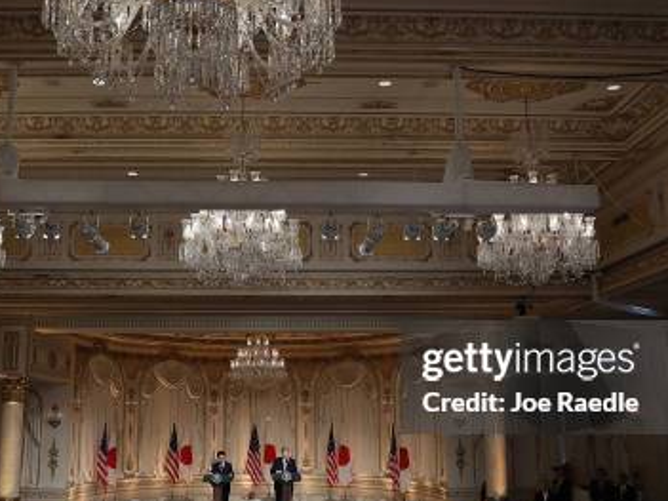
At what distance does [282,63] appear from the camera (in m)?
5.10

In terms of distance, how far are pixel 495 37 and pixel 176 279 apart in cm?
806

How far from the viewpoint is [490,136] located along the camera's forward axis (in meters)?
11.2

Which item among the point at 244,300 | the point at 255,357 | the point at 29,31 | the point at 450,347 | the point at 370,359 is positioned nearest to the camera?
the point at 450,347

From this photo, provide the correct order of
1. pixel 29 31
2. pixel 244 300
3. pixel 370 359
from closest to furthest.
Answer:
pixel 29 31 → pixel 244 300 → pixel 370 359

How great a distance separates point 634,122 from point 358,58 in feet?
16.6

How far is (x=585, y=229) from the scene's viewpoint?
1121 cm

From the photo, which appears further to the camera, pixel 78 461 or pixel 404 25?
pixel 78 461

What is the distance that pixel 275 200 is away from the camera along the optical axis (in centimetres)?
664

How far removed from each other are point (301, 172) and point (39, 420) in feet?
34.2

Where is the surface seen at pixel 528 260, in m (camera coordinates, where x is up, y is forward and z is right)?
(-0.13, 11.20, 2.58)

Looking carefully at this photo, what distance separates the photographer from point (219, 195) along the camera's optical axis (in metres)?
6.53

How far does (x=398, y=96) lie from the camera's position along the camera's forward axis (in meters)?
9.88

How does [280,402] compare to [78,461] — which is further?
[280,402]

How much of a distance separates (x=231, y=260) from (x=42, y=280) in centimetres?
450

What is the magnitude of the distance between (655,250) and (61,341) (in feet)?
42.8

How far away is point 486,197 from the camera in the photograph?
269 inches

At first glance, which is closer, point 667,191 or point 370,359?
point 667,191

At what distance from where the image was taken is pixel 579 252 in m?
11.2

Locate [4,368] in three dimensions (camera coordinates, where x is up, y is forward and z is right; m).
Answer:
(-2.36, 16.29, -6.57)

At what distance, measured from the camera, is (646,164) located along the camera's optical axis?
39.1 feet

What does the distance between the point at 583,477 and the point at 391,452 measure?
15.0ft

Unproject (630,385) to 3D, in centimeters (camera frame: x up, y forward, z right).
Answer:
(-110, 689, 241)
